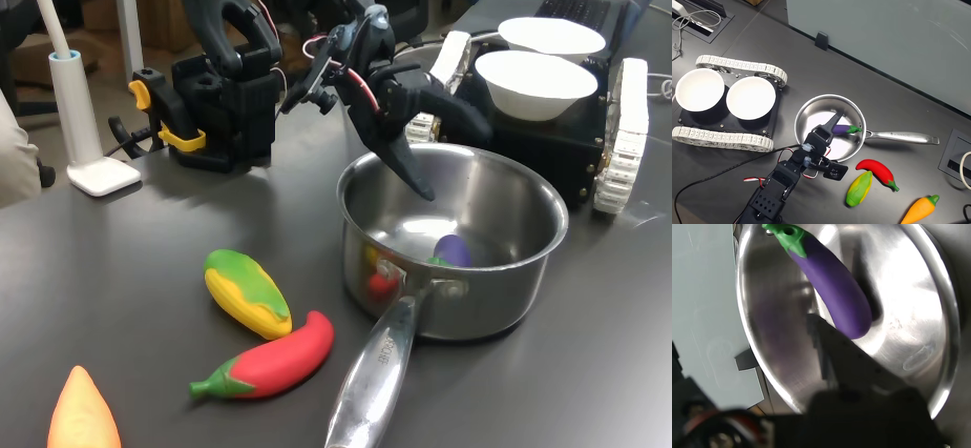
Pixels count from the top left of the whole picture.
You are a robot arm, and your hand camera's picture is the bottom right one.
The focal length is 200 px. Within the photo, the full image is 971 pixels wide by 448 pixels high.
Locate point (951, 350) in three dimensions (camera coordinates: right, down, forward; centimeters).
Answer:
(5.9, 0.6, 7.0)

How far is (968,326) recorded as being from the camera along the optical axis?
13.6 cm

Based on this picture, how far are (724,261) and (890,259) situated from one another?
0.356m

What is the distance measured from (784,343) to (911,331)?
14.6 centimetres

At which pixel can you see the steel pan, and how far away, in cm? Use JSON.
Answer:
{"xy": [914, 294], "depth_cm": 16.3}

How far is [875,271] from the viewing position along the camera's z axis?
18.6cm

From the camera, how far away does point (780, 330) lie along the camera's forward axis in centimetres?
24.1

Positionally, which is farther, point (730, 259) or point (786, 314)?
point (730, 259)

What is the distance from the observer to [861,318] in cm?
18.9

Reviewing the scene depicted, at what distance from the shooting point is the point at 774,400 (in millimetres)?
509

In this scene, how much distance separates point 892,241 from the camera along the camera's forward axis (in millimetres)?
157

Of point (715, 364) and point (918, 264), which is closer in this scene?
point (918, 264)

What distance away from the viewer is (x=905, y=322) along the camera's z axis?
7.12 inches

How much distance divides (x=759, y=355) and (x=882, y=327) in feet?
0.463

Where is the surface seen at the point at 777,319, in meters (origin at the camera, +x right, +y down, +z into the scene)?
(-0.047, -0.022, 0.239)

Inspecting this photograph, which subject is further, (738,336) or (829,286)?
(738,336)

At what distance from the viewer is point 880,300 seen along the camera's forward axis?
195 mm

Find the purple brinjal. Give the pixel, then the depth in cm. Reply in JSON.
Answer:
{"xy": [833, 289], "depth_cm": 17.6}

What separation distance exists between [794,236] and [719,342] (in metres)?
0.352
